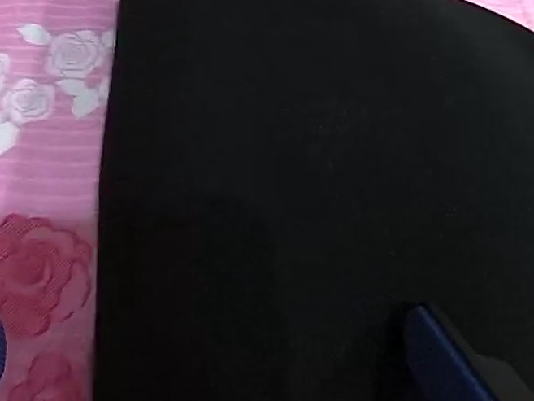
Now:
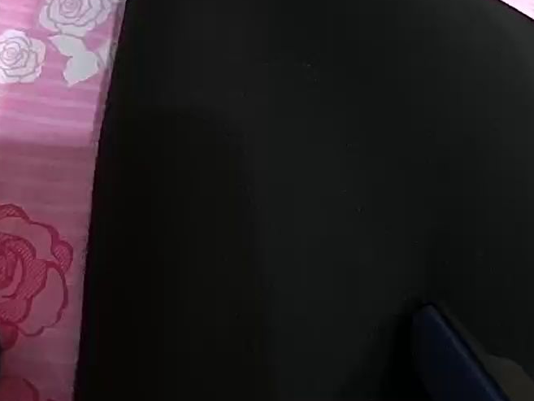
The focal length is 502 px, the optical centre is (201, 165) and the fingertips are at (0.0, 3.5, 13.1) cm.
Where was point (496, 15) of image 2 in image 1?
[451, 17]
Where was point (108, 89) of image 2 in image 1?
[109, 118]
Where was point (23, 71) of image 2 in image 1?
[38, 111]
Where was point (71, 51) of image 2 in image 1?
[75, 91]
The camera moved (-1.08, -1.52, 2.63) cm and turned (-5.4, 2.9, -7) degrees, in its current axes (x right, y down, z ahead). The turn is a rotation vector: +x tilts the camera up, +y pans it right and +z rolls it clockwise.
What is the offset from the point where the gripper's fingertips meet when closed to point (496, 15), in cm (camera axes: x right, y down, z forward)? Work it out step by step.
Match in image 1: (451, 17)
Lens distortion: too large to triangulate
Estimated depth: about 14.5 cm
Right of the camera: about 10.1 cm
Down from the camera: about -5.1 cm
Offset = (right, down, depth) - fingertips = (10.1, -5.1, 14.5) - (0.0, 3.5, 13.1) = (10.1, -8.6, 1.4) cm
Would closing now pinch that exact spot? no
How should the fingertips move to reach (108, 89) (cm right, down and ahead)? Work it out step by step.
Match in image 1: (109, 118)
Lens distortion: small
Corrected for the turn = (109, 118) rotated by (5.4, -2.9, 7) degrees = (91, 56)
Disparity in y = 56 - 89 = -33 px
Pixels from centre = 56 - 165 = -109 px
Depth = (focal length * move down - pixels from centre * move ahead) / disparity = (502 * (-1.52) - (-109) * 2.63) / (-33) = (-763.04 - (-286.67)) / (-33) = -476.37 / (-33) = 14.4 cm
Right of the camera = (x - centre x) * depth / focal length = (108 - 201) * 14.4 / 502 = -2.7 cm
Down from the camera = (y - centre y) * depth / focal length = (89 - 165) * 14.4 / 502 = -2.2 cm
Offset = (right, down, depth) - fingertips = (-2.7, -2.2, 14.4) - (0.0, 3.5, 13.1) = (-2.7, -5.7, 1.3) cm
Would closing now pinch that exact spot? no
